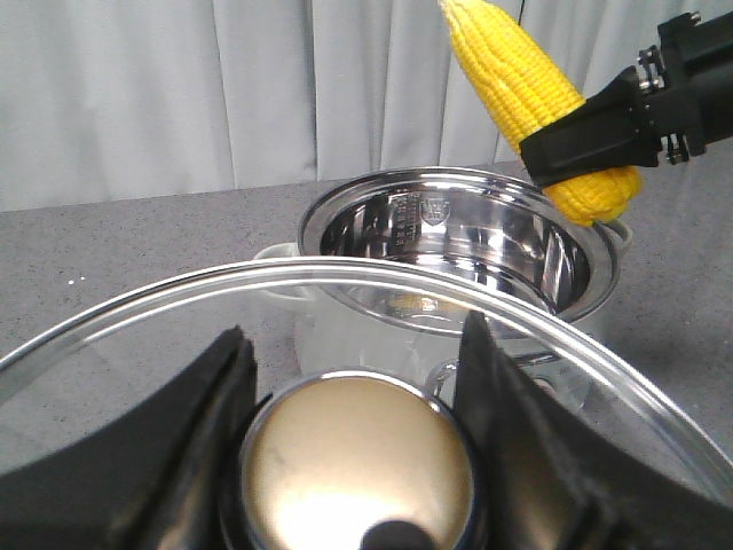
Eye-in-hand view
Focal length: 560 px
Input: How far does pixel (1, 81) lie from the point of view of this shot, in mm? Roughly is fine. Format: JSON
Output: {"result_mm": 625}
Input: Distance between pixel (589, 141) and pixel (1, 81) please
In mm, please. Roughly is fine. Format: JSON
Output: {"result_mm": 626}
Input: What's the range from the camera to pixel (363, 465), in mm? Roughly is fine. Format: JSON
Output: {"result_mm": 92}
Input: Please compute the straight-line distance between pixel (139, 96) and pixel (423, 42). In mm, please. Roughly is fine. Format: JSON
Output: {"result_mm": 366}
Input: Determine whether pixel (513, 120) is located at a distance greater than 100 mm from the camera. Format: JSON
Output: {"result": true}
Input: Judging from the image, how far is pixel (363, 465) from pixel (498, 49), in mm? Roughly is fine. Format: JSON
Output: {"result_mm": 309}
